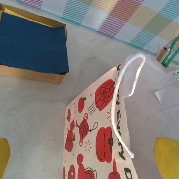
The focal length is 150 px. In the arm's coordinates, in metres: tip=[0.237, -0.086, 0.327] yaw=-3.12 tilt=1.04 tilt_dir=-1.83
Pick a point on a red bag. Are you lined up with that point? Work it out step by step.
Red bag: at (101, 144)
Where the gripper would land if lowered straight down: (22, 166)
Error right in the image ~ 0.102 m
Error up in the image ~ 0.028 m
Image right, in the arm's axes = (cos(yaw), sin(yaw)) = (cos(-3.12), sin(-3.12)) = (-1.000, -0.022)
Image up, in the arm's axes = (-sin(yaw), cos(yaw)) = (0.022, -1.000)
Move = error right * image right + error up * image up = 0.102 * (-1.000, -0.022) + 0.028 * (0.022, -1.000) = (-0.101, -0.030) m
Goal = tip + move = (0.237, -0.086) + (-0.101, -0.030) = (0.136, -0.116) m
Length of the move = sqrt((-0.101)**2 + (-0.030)**2) = 0.105 m
Lined up (within 0.02 m)? 0.105 >= 0.02, so no
